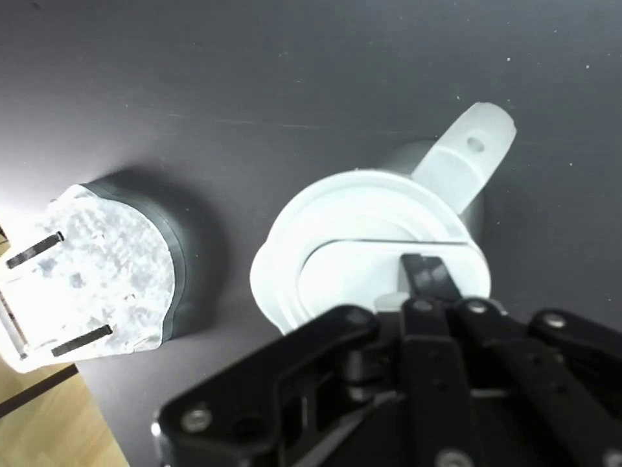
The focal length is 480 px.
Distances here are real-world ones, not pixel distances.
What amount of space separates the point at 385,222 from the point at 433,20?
0.264 meters

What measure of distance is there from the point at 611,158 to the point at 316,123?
0.237m

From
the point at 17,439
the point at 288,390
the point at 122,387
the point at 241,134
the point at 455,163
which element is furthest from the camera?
the point at 17,439

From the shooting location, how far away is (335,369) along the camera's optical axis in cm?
11.5

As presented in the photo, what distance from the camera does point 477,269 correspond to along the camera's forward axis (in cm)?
16.1

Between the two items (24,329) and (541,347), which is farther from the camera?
(24,329)

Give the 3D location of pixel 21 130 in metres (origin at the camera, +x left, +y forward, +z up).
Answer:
(0.312, 0.534, 0.112)

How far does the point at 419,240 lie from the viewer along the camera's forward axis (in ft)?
0.554

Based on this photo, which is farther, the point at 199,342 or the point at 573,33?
the point at 199,342

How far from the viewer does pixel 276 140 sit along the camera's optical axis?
1.430ft

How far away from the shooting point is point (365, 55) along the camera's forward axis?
15.46 inches

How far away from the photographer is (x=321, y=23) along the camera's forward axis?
0.400 m

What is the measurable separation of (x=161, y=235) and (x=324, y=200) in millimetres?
335

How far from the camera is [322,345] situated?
0.108 meters

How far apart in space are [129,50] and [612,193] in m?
0.444

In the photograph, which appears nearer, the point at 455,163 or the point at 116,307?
the point at 455,163

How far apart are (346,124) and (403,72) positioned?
0.209ft

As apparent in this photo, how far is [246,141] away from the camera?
446 millimetres

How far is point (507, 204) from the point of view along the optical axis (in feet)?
1.246

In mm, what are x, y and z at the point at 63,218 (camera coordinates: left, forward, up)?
(259, 514, 15)

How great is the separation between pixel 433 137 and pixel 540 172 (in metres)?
0.089

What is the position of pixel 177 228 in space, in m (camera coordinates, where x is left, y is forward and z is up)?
(0.136, 0.494, 0.005)

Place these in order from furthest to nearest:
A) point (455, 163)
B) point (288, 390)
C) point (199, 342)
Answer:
point (199, 342) > point (455, 163) > point (288, 390)
